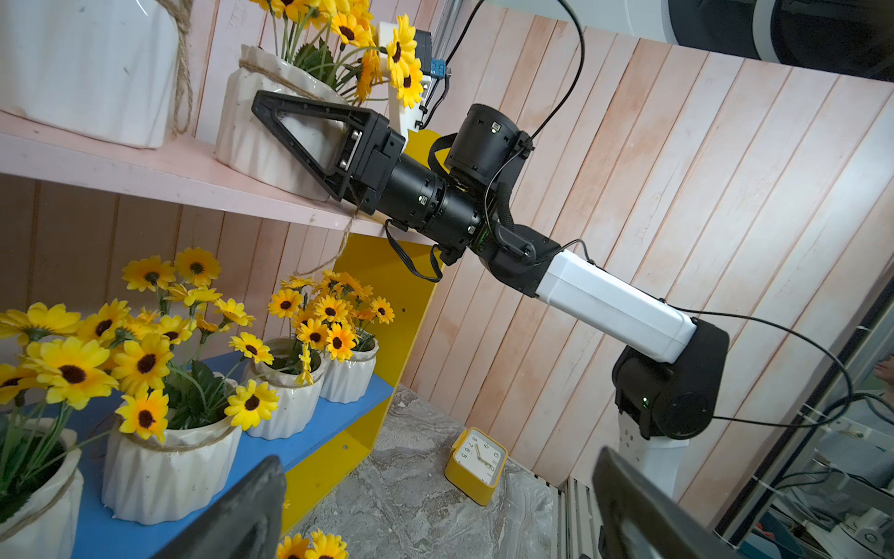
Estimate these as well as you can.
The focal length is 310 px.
Question: In image terms, is the needed movement of the blue board at [107, 536] to the left or to the right to align it with the gripper?
Answer: right

Question: State whether the sunflower pot at [249, 150] appears to the right or left of the fingertips in the image.
Answer: left

Question: To get the blue board at [107, 536] to the sunflower pot at [249, 150], which way does it have to go in the frame: down or up?
Answer: up

